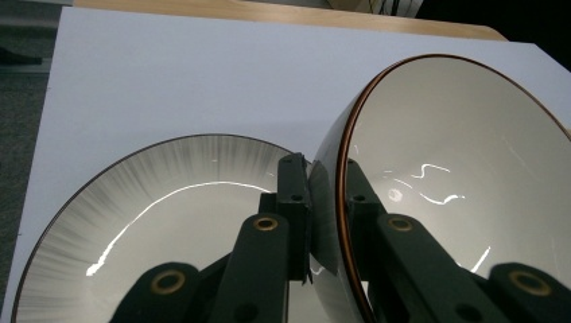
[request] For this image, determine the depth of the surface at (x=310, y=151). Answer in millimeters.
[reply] 259 millimeters
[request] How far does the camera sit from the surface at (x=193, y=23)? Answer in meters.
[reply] 0.333 meters
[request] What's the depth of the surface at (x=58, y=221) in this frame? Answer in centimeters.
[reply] 14.6 centimeters
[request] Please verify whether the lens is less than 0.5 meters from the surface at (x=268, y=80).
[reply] yes
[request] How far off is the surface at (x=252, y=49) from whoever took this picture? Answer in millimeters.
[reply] 332 millimeters
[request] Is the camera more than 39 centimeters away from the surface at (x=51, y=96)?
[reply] no
